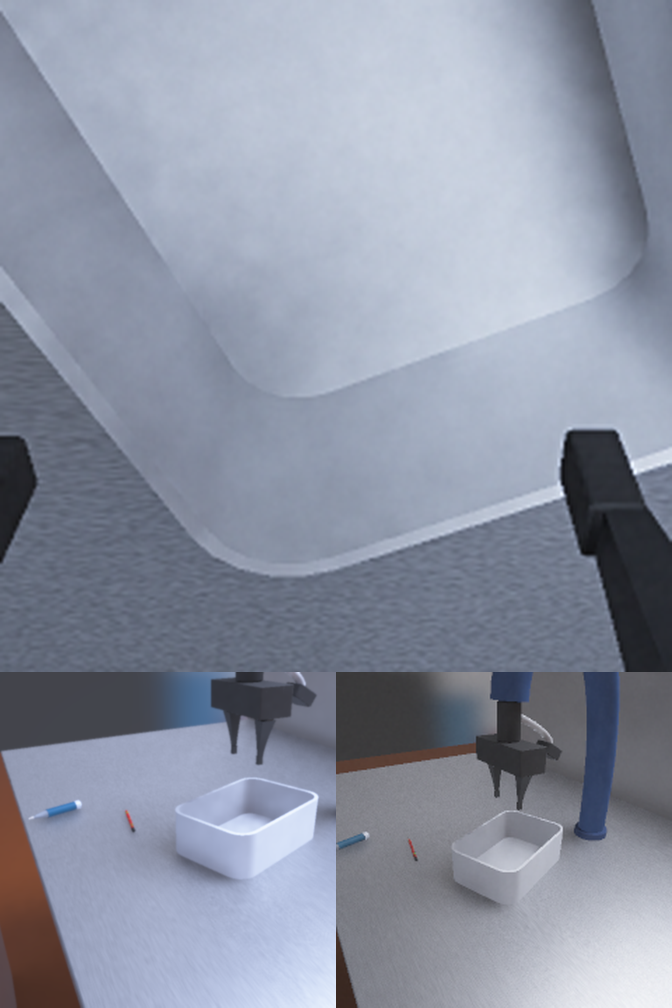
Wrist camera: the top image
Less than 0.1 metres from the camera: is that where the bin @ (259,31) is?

nope

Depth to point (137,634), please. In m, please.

0.414 metres

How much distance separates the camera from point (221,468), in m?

0.274 metres

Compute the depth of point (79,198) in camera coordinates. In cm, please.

24.4 centimetres

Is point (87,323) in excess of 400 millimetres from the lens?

nope

